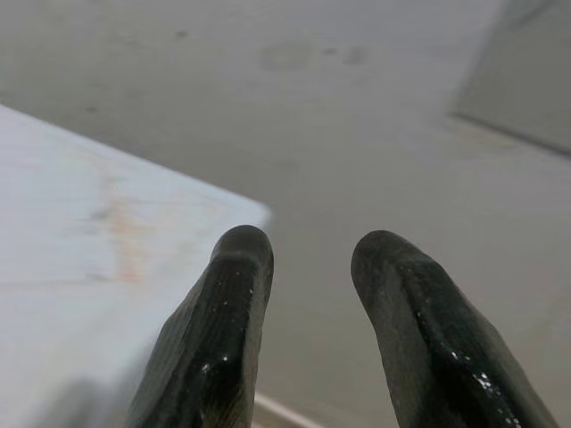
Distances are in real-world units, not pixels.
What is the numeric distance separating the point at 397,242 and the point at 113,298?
0.723 feet

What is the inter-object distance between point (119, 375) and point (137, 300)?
0.058 metres

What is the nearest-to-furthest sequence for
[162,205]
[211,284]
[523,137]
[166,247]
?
[211,284] < [166,247] < [162,205] < [523,137]

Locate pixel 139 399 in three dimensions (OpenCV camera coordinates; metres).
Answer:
(-0.024, 0.030, 0.057)

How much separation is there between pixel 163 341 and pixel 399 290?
4.6cm

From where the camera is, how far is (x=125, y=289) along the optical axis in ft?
0.842

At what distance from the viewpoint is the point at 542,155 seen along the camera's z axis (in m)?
0.487

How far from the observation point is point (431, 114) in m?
0.508

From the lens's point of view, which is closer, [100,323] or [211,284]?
[211,284]

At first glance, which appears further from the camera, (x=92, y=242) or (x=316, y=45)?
(x=316, y=45)

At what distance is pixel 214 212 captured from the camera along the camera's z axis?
0.381 metres

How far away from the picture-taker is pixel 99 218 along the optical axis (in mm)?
319

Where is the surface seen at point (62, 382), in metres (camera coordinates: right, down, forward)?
(-0.121, 0.090, 0.194)

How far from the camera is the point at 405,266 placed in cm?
7.5

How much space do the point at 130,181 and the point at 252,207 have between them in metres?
0.134

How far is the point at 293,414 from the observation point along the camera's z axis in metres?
0.878

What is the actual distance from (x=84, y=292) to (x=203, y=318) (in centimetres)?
22.5

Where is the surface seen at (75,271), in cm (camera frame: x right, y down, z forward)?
(-15.2, 4.1, 25.9)

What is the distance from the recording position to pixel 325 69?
523mm

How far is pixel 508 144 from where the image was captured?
1.619ft

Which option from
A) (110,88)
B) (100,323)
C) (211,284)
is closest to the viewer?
(211,284)

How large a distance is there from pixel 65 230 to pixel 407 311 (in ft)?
0.996

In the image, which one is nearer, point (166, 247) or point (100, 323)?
point (100, 323)
